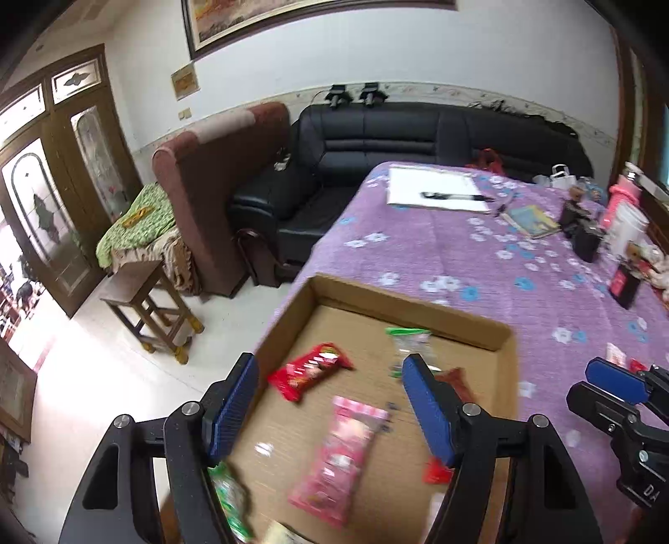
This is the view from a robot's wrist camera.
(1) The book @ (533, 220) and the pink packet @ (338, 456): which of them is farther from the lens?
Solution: The book.
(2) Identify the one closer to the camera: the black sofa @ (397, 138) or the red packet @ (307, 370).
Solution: The red packet.
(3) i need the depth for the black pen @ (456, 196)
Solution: Approximately 42.2 cm.
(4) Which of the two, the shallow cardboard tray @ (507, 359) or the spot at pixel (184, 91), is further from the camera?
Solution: The spot at pixel (184, 91).
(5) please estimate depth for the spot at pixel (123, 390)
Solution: Approximately 102.8 cm.
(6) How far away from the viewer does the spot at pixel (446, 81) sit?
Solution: Approximately 101.2 cm.
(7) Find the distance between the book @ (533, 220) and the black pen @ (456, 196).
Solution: Approximately 15.9 cm.
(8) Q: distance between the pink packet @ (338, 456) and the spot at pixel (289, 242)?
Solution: Approximately 107.6 cm.
